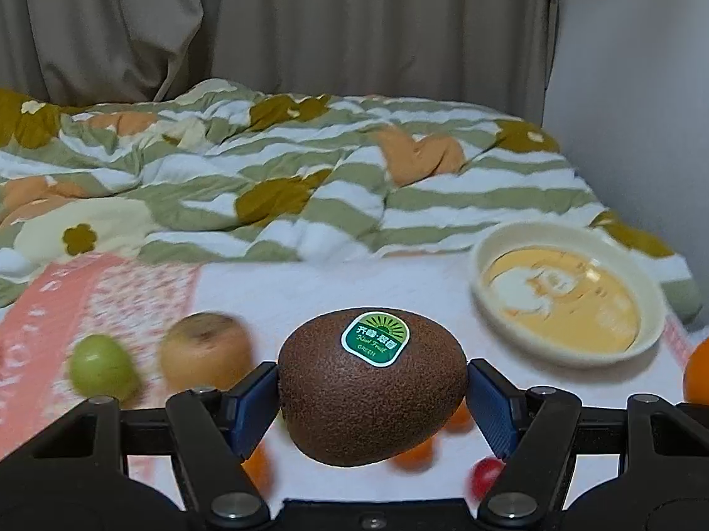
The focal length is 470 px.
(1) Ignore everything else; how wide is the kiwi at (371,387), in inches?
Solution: 2.2 inches
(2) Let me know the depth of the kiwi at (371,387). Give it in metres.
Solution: 0.126 metres
